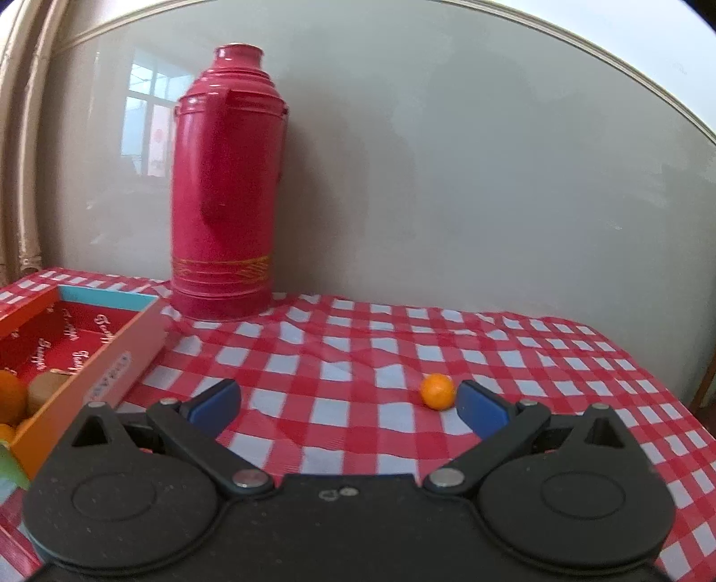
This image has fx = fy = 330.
What's the z-distance of the spot at pixel (392, 261) from the camera (metres)? Round it. Leave out the unit.
=> 0.51
the depth at the spot at pixel (505, 341) (metres)? Round it. Leave out the unit.
=> 0.41
From where this photo was taken, how far away is the spot at pixel (389, 255) (metres)? Round it. Leave out the unit.
=> 0.51
Estimate depth: the spot at pixel (145, 207). (Unit: metres) Round it. Leave out the unit.
=> 0.49
Estimate how far from the lens the spot at pixel (539, 154) is. (Unit: metres) Round it. Leave out the unit.
=> 0.44
For this image, determine the depth of the spot at pixel (481, 137). (Unit: metres) Round it. Leave out the unit.
=> 0.44
Quick check: how far is the spot at pixel (505, 341) from the spot at pixel (145, 207) (metres)? Round it. Leave out the unit.
=> 0.61
